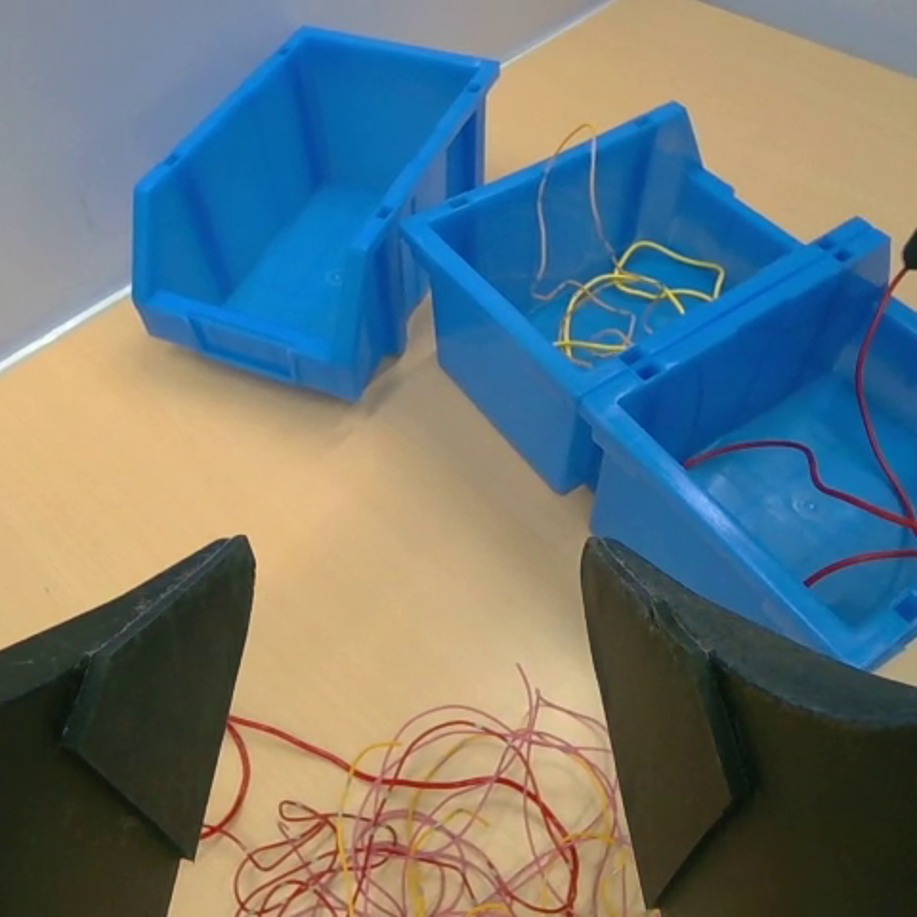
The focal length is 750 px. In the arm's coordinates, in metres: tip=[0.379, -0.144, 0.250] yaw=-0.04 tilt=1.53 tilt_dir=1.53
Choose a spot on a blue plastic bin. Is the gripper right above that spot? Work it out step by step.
Blue plastic bin: at (276, 268)
Where the gripper would land: (462, 814)
Gap right in the image ≈ -0.126 m
Gap up in the image ≈ 0.364 m
Image right, in the arm's axes = (cos(yaw), sin(yaw)) = (cos(-0.04), sin(-0.04)) = (0.999, -0.040)
Image up, in the arm's axes = (-sin(yaw), cos(yaw)) = (0.040, 0.999)
Move = gap right × image right + gap up × image up = -0.126 × (0.999, -0.040) + 0.364 × (0.040, 0.999) = (-0.111, 0.369) m
Goal = tip + move = (0.379, -0.144) + (-0.111, 0.369) = (0.268, 0.225) m
Distance to move = √((-0.111)² + 0.369²) = 0.385 m
Lined up (within 0.02 m)? 0.385 ≥ 0.02, so no
